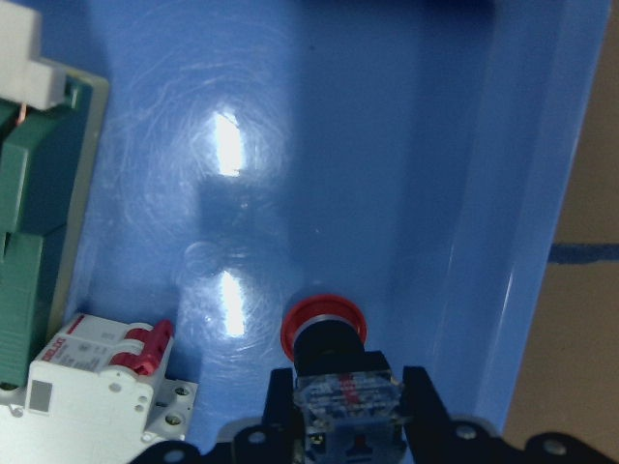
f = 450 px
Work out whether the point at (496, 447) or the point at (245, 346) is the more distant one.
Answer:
the point at (245, 346)
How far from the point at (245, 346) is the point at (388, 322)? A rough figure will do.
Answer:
7 cm
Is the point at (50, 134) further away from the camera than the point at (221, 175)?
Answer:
no
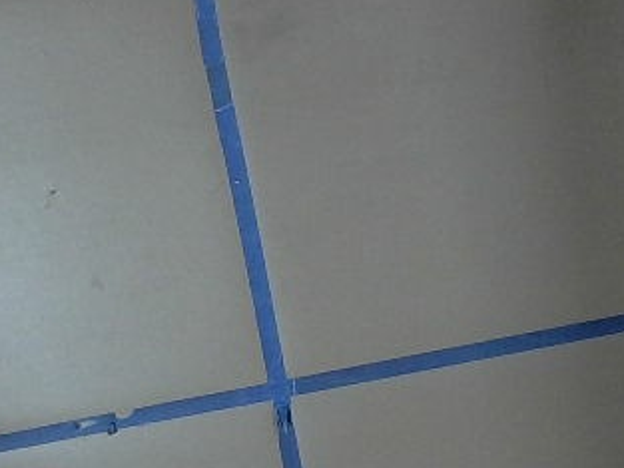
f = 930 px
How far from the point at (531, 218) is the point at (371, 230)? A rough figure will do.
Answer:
8 cm
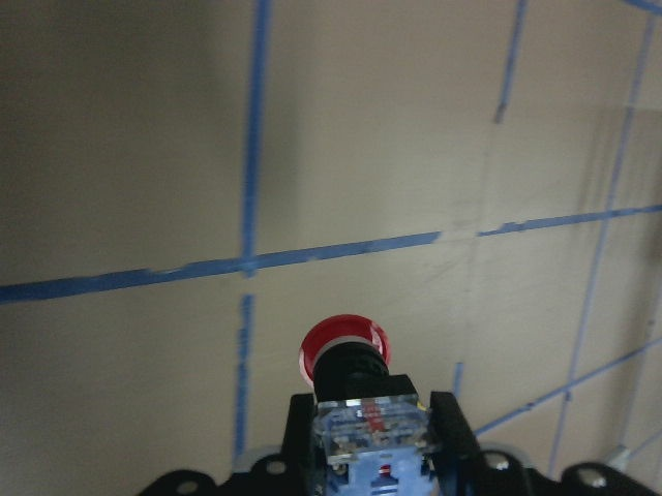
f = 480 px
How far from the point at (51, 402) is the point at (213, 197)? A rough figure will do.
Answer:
15 cm
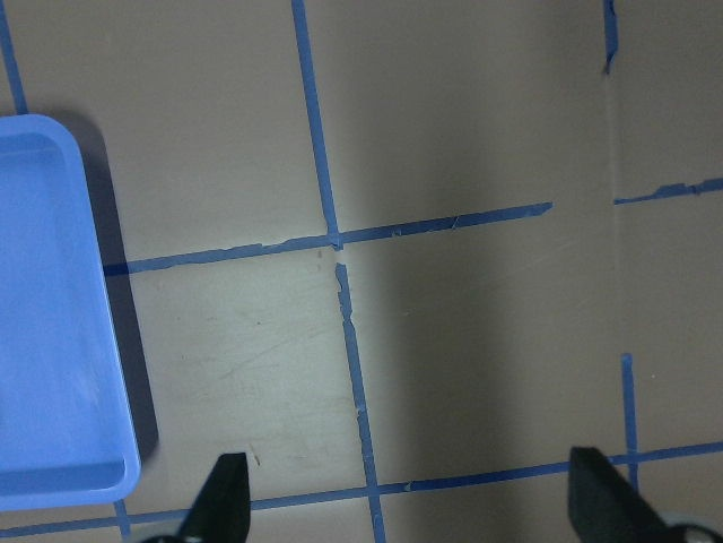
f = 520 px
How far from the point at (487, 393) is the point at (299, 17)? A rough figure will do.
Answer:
35 cm
